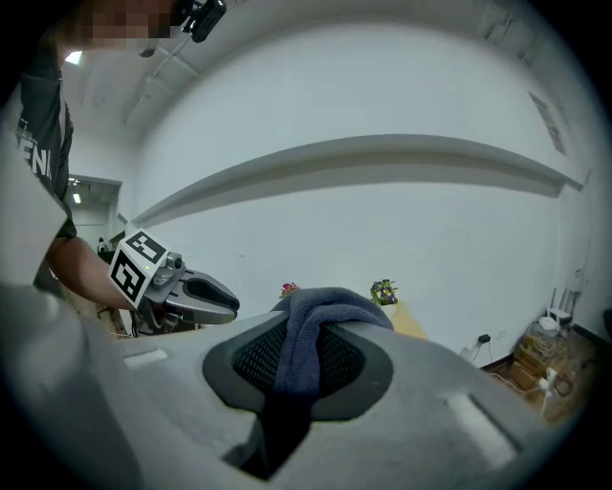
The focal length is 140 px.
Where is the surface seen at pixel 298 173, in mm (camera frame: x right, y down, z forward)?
(-33, -356, 706)

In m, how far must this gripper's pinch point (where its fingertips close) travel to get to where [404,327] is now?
0.54

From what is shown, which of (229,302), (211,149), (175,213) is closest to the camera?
(229,302)

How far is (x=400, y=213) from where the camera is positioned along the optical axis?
0.59m

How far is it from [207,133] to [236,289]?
106.2 centimetres

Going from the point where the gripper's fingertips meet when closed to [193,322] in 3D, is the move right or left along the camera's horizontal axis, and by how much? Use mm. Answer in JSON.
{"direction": "left", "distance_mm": 145}

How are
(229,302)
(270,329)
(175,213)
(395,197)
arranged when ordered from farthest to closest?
(175,213) > (395,197) > (229,302) > (270,329)

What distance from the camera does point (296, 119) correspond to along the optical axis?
0.54 metres

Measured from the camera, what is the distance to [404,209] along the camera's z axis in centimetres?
58.2

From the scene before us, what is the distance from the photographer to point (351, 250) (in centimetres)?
66.3

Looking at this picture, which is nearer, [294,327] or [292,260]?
[294,327]

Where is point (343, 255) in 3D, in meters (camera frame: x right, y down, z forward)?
(0.184, 0.059, 0.675)

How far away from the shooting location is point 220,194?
85.8cm

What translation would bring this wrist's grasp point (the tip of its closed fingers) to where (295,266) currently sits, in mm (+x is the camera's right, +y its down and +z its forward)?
(-41, 72, 639)

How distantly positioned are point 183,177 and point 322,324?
1.22 meters

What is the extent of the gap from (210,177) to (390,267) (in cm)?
108.3

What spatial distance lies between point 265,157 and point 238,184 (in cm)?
30.6

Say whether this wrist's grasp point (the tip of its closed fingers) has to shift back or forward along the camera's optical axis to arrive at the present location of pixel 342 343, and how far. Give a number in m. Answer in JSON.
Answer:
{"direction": "back", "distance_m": 0.040}

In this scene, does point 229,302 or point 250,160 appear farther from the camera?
point 250,160

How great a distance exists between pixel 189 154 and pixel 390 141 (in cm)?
122.1

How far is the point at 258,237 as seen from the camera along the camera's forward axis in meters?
0.79

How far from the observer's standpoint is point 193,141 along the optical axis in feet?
2.48

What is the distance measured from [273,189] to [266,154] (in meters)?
0.20

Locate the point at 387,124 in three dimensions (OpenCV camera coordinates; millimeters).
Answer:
(331, -473, 438)

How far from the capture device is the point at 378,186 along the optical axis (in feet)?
1.99

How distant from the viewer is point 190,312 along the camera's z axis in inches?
5.91

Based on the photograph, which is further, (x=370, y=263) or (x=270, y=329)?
(x=370, y=263)
